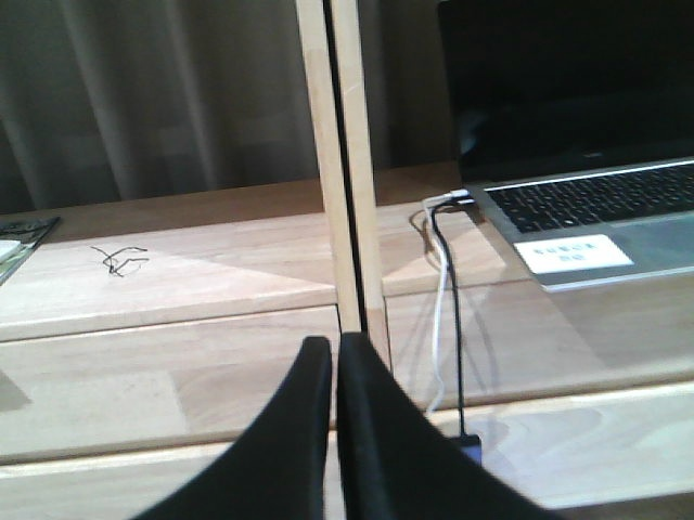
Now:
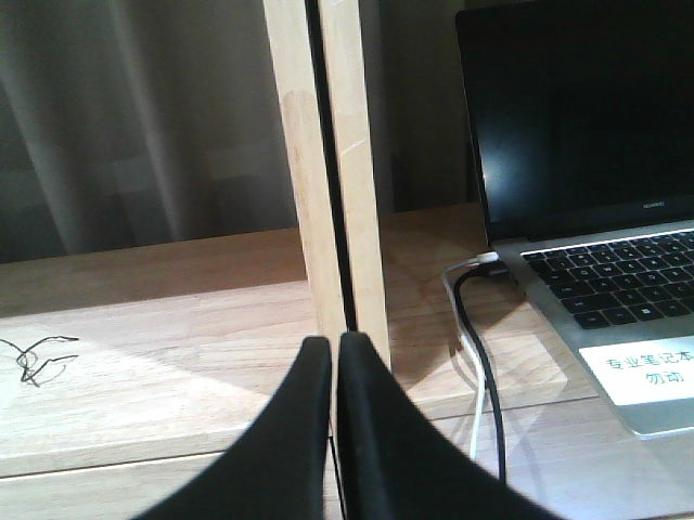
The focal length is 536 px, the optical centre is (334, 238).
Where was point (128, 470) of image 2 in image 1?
[193, 327]
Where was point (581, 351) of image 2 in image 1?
[516, 245]
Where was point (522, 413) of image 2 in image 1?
[474, 291]
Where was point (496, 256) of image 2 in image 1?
[465, 192]
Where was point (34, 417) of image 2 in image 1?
[124, 293]
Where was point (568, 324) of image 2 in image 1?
[511, 231]
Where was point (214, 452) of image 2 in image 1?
[256, 313]
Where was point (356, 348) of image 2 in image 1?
on the gripper
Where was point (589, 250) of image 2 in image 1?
[537, 187]
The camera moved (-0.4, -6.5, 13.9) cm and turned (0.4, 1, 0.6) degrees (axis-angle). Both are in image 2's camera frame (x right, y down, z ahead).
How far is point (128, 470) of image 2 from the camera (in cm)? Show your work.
Same point in image 1: (193, 327)
Lens distortion: small
Corrected for the turn = (193, 327) rotated by (-0.4, -1, -0.6) degrees = (184, 333)
Parallax in y = 333 - 470 = -137 px
Pixels from centre = 333 - 238 = 95 px
Depth = (focal length × move down - pixels from centre × move ahead) / parallax = (536 × (-6.5) - 95 × 13.9) / (-137) = (-3484 - 1320.5) / (-137) = -4804.5 / (-137) = 35.1 cm
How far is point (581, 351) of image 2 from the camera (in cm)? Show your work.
Same point in image 1: (516, 245)
Lens distortion: small
Corrected for the turn = (516, 245) rotated by (-0.4, -1, -0.6) degrees = (506, 247)
Parallax in y = 247 - 351 = -104 px
Pixels from centre = 247 - 238 = 9 px
Depth = (focal length × move down - pixels from centre × move ahead) / parallax = (536 × (-6.5) - 9 × 13.9) / (-104) = (-3484 - 125.1) / (-104) = -3609.1 / (-104) = 34.7 cm
